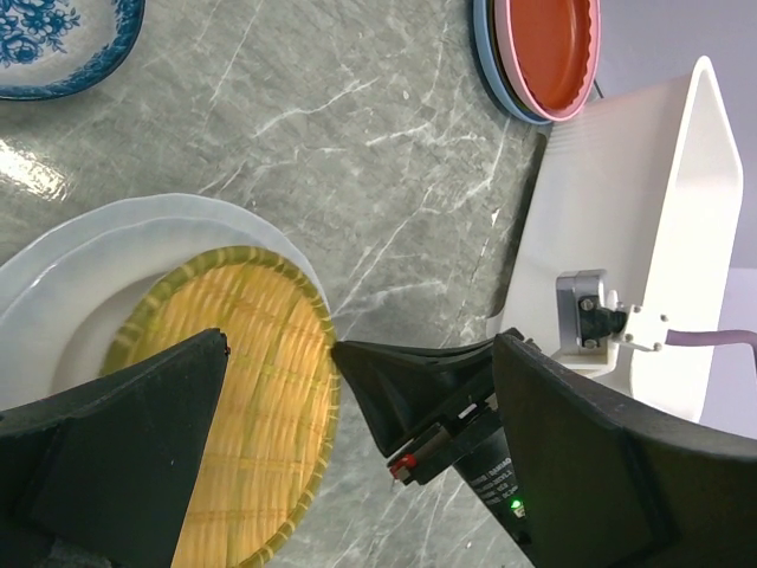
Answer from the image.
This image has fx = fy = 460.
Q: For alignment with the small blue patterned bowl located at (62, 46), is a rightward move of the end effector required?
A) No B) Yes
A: A
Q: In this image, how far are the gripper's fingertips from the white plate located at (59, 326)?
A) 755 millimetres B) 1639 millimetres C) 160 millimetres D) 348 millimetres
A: C
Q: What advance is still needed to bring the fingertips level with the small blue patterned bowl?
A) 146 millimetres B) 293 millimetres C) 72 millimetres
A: A
